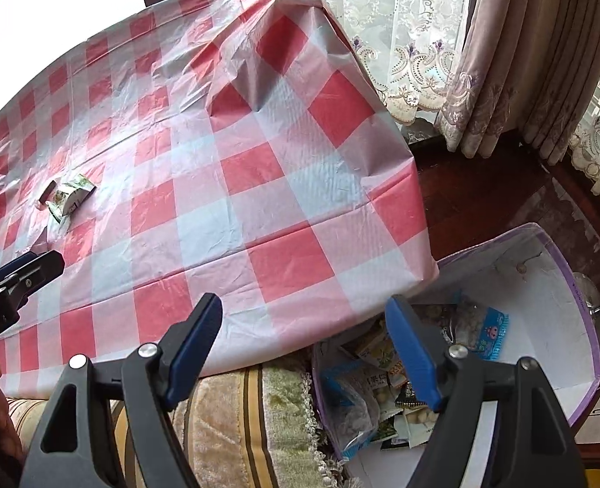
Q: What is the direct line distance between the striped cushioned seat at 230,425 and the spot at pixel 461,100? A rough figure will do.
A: 112 cm
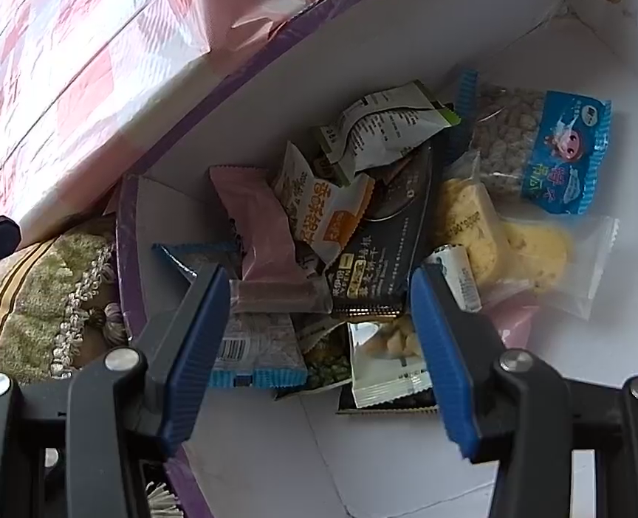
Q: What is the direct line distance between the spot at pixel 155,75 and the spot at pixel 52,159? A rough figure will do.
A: 9 cm
